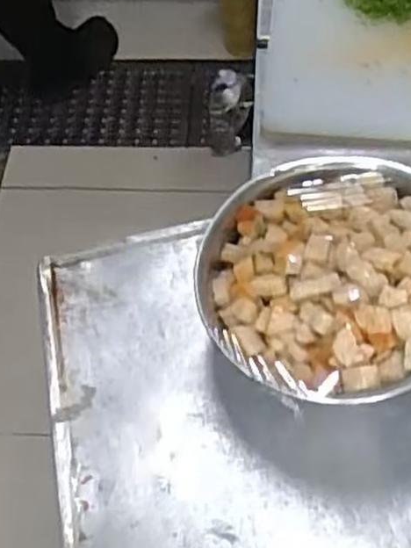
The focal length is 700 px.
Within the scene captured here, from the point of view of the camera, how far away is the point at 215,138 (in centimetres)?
186.0

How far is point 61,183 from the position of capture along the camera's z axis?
1751mm

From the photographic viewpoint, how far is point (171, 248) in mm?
598

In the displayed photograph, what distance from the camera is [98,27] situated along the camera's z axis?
75.18 inches

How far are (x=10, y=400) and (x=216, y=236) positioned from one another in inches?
43.92

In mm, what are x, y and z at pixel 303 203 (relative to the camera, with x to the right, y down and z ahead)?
(71, -51, 498)

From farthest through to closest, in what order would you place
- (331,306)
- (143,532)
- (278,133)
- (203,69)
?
(203,69)
(278,133)
(143,532)
(331,306)

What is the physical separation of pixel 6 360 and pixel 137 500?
109.7 cm

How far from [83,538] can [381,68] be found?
48.3 cm

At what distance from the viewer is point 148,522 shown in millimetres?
497

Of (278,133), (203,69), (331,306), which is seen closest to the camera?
(331,306)

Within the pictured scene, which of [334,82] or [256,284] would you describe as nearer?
[256,284]

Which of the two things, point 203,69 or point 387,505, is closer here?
point 387,505

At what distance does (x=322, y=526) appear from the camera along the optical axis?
0.480 m

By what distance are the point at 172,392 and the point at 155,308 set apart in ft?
0.241

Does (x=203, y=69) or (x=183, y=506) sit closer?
(x=183, y=506)

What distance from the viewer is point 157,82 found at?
1.938 meters

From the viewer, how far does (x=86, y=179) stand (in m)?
1.742

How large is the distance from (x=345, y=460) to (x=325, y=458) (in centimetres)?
1.5

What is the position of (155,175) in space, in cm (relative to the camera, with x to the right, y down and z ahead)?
(-12.2, -24.4, 174.3)

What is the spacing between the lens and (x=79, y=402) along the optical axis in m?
0.543

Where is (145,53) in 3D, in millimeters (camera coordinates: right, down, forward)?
(-163, -610, 1943)

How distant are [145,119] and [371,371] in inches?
64.54
